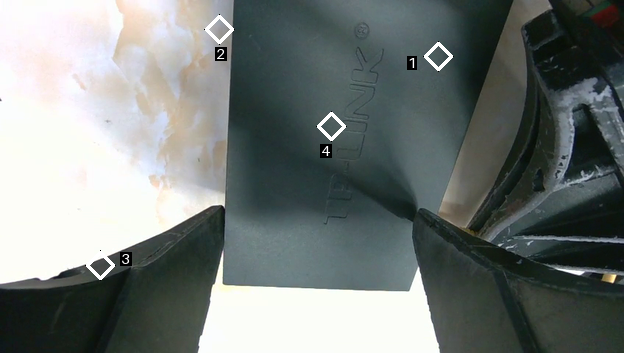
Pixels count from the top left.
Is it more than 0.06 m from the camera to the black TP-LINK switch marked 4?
yes

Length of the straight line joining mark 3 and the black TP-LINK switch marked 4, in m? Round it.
about 0.09 m

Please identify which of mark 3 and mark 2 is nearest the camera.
mark 3

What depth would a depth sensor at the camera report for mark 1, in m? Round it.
about 0.12 m

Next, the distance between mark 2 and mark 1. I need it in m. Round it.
about 0.09 m

